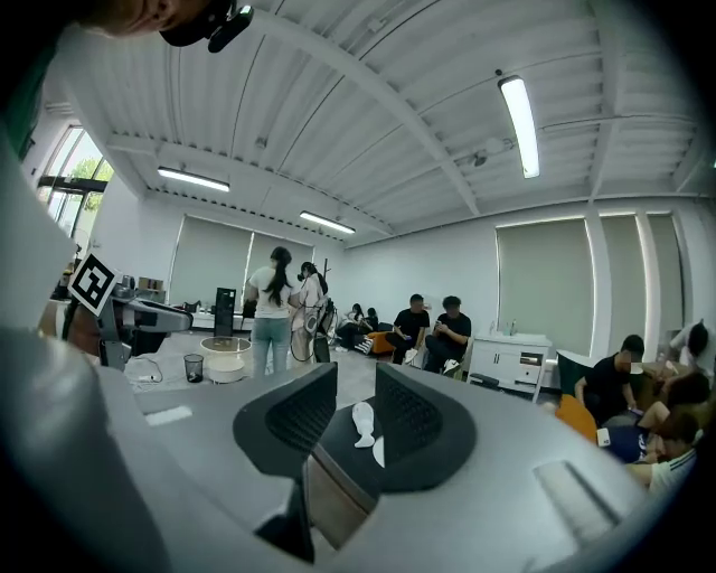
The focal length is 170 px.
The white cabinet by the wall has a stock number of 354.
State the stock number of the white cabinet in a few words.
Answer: Stock number 354
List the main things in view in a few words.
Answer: Gripper jaws, people, cabinet, window blinds, ceiling lights, wastebasket, square marker
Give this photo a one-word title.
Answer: Workshop
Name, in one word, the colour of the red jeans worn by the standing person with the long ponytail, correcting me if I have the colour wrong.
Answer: Blue
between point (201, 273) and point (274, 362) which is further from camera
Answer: Point (201, 273) is more distant.
